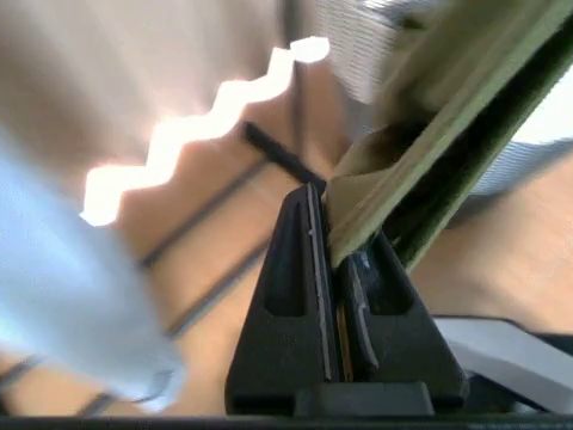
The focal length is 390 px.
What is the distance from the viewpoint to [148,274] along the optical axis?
759 mm

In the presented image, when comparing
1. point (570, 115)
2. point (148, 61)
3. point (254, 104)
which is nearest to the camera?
point (570, 115)

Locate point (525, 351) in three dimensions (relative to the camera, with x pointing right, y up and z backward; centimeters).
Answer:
(30.3, -17.3, -47.9)

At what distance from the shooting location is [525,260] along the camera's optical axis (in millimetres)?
747

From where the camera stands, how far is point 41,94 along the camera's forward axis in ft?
1.857

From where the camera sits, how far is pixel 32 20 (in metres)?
0.497

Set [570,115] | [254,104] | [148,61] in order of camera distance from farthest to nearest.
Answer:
[254,104]
[148,61]
[570,115]

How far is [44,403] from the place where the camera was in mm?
656

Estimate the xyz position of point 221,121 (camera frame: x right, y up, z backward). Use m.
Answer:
(-0.143, 0.210, -0.866)

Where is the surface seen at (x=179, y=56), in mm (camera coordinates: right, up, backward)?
(-186, 278, -679)

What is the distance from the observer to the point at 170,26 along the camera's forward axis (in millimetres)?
630

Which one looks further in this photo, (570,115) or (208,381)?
(208,381)

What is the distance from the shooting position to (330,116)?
0.894 meters

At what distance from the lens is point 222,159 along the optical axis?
2.798 feet

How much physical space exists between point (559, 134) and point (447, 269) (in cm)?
33.7

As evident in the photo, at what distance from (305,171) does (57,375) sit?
596 mm

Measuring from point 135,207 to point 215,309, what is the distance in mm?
284

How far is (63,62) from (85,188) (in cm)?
25.6

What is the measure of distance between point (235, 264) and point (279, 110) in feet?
1.242

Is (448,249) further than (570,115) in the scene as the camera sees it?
Yes

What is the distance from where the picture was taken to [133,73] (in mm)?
643

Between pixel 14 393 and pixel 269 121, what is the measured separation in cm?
70.9
